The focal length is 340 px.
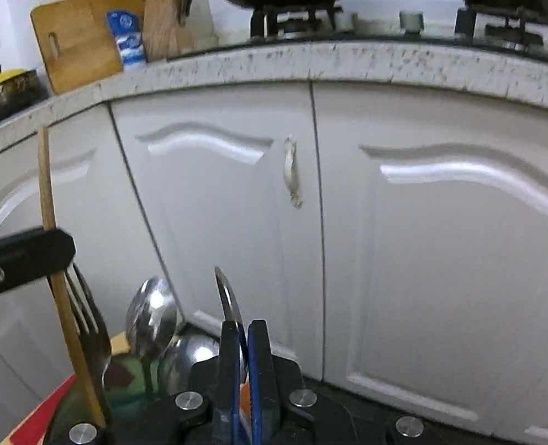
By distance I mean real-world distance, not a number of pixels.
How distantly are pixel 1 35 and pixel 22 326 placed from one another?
92.4cm

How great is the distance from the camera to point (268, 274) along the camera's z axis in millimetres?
650

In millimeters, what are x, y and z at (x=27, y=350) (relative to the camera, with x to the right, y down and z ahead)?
(-509, 264, 537)

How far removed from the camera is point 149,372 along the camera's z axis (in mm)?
154

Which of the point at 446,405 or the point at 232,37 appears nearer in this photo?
the point at 446,405

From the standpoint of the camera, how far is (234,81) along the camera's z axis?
433mm

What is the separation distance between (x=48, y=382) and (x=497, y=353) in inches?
35.64

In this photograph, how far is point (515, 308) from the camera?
1.286 ft

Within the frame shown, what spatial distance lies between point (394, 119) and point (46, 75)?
0.868 m

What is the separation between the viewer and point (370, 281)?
0.524 metres

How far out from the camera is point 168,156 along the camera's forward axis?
0.616 m

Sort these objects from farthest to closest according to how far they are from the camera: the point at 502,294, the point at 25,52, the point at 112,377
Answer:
the point at 25,52
the point at 502,294
the point at 112,377

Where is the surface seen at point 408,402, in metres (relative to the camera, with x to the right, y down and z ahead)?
(0.301, 0.378, 0.620)

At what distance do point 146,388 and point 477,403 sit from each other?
0.660 metres

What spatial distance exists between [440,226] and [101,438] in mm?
438

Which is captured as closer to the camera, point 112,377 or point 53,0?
point 112,377

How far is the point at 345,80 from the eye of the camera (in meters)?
0.381

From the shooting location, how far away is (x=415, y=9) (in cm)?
70.9

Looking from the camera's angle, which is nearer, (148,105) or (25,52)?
(148,105)

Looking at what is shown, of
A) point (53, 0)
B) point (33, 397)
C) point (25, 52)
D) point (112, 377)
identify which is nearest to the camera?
point (112, 377)

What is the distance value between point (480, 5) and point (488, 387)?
2.218 ft

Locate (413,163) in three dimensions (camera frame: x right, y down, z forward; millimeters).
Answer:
(174, -75, 394)

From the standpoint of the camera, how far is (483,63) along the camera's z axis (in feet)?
0.874
